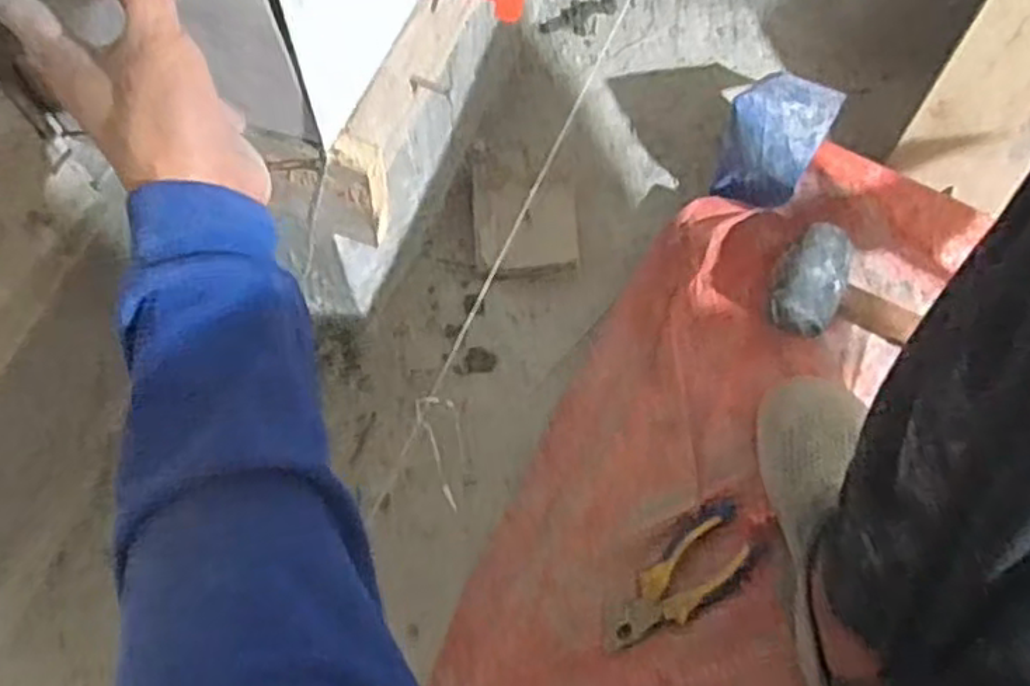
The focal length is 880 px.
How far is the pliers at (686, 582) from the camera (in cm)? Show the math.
Opposite edges: (730, 494), (617, 651)
Actual size parallel to the image plane ≈ 15.9 cm
Size in pixels = √((730 - 617)² + (651 - 494)²) = 193 px
Depth = focal length · actual size / size in pixels = 880 · 15.9 / 193 = 72.5 cm
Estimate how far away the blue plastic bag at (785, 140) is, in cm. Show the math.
Opposite edges: (795, 76), (748, 207)
Actual size parallel to the image plane ≈ 13.1 cm
Size in pixels = √((795 - 748)² + (207 - 76)²) = 139 px
Depth = focal length · actual size / size in pixels = 880 · 13.1 / 139 = 82.9 cm
